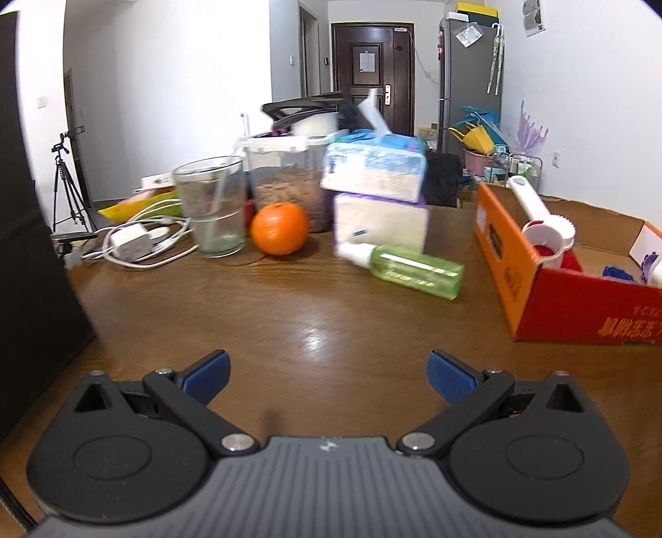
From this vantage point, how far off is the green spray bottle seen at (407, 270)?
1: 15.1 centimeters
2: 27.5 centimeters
2
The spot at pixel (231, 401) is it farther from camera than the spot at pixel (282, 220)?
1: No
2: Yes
1
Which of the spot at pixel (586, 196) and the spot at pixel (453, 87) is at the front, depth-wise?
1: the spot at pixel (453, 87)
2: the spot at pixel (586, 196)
2
